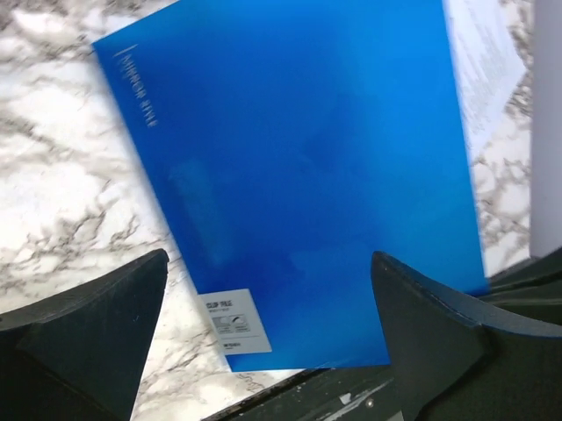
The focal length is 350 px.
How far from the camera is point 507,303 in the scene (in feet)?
0.75

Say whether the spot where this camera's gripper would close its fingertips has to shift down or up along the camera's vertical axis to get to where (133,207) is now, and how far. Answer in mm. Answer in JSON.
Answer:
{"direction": "up", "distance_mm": 25}

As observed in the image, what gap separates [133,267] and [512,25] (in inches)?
27.45

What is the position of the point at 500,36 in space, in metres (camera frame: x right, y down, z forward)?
(0.346, -0.286, 0.544)

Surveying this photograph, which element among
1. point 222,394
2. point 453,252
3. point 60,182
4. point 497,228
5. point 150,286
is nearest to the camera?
point 150,286

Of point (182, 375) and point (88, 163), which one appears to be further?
point (182, 375)

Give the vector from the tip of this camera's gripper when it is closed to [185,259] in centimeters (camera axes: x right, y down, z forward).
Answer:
(-8.0, 2.0, 15.4)

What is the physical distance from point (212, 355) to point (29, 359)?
0.30 meters

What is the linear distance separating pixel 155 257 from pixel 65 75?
8.24 inches

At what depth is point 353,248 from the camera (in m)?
0.25

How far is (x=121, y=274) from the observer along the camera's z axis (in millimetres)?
111

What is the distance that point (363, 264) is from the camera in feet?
0.83

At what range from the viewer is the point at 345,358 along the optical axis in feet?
0.94

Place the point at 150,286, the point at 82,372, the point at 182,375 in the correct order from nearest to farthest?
the point at 82,372
the point at 150,286
the point at 182,375

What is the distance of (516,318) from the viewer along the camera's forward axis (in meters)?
0.08

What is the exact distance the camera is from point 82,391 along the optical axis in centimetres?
8.7

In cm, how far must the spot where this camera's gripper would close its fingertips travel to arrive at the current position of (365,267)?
12.6

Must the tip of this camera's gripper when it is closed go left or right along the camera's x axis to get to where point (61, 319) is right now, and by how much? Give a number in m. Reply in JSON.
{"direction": "left", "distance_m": 0.045}

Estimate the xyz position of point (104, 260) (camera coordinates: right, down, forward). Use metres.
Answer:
(-0.150, 0.039, 0.286)

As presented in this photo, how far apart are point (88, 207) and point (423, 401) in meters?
0.27

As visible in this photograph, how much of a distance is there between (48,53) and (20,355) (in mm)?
268

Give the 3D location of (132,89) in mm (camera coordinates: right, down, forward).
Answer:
(-115, -96, 260)

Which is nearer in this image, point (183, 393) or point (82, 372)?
point (82, 372)

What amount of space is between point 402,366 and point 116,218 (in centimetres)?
25.5

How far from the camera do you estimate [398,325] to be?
115 millimetres

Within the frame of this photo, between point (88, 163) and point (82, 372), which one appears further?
point (88, 163)

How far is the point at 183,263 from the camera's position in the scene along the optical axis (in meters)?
0.32
